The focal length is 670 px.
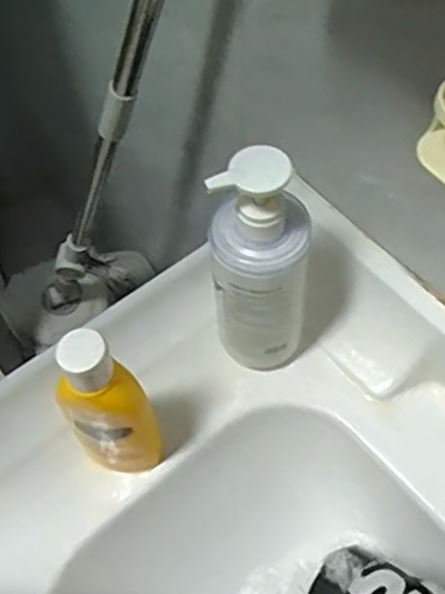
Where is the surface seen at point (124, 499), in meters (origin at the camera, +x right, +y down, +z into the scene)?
(-0.078, 0.163, 0.590)

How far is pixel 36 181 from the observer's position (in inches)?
67.58

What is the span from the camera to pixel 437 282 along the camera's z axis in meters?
0.571

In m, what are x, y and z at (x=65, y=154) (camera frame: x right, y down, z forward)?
(-0.383, -0.354, 1.661)

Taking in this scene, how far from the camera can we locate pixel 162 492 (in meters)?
0.598

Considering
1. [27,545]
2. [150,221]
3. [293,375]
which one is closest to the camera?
[27,545]

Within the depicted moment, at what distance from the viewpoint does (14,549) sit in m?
0.578

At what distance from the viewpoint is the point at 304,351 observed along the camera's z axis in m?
0.648

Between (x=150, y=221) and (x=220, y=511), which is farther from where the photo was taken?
(x=150, y=221)

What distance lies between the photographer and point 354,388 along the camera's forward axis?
0.633 m

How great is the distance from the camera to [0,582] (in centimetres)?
56.6

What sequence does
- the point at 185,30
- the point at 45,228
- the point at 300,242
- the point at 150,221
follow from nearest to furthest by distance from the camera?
the point at 300,242, the point at 185,30, the point at 150,221, the point at 45,228

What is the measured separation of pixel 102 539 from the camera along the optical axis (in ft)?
1.901

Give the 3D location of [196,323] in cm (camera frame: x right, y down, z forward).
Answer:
(-2.4, 2.3, 66.0)

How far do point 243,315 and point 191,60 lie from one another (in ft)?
1.310

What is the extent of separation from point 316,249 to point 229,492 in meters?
0.231

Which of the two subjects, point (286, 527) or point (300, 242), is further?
point (286, 527)

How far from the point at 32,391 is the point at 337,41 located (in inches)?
15.11

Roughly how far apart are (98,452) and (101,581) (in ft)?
0.387

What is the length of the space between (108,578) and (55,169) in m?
1.283

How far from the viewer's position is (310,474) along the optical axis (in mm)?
651

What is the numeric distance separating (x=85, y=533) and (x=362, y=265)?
324mm
